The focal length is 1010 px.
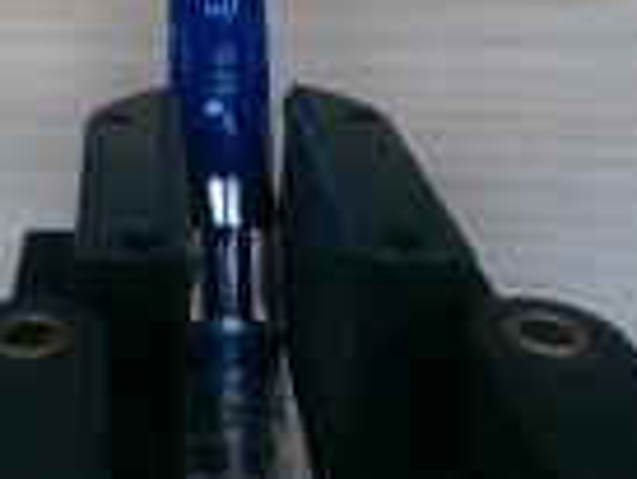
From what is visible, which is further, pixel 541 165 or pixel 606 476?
pixel 541 165

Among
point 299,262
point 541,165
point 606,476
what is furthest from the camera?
point 541,165

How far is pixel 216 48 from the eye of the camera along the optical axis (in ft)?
0.332

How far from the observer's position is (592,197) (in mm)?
151

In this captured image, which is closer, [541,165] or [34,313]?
[34,313]

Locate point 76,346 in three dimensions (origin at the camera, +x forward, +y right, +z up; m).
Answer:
(0.070, -0.017, -0.007)

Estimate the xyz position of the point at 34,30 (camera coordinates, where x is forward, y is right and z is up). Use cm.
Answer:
(15.7, -4.6, 3.4)

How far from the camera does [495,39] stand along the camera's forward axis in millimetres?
162

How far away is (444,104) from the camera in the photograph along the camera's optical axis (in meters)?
0.156

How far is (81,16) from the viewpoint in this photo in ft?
0.522

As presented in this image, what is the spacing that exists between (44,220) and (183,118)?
0.050 metres

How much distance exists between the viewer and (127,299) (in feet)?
0.246

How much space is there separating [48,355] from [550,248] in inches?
3.66

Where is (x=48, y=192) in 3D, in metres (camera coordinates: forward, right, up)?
(0.145, -0.040, 0.007)

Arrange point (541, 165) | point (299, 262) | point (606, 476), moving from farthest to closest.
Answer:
point (541, 165) > point (299, 262) > point (606, 476)

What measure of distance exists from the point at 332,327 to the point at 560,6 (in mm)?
100

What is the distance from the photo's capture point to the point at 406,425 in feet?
0.264

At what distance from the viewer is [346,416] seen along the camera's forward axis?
0.081 metres

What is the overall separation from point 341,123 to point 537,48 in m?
0.074

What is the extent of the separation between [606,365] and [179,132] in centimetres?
4.3

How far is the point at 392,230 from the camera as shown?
8.0cm
